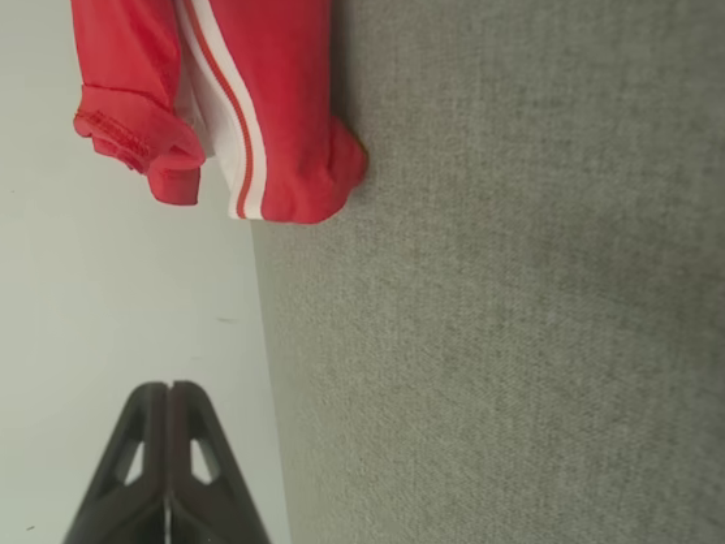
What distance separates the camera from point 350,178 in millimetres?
164

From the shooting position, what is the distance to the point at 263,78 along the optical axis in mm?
146

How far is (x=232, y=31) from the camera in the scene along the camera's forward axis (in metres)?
0.14

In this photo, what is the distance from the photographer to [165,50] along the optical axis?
5.39 inches

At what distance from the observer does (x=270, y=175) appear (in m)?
0.16

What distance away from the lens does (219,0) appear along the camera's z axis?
0.14 m

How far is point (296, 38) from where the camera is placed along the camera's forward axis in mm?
147
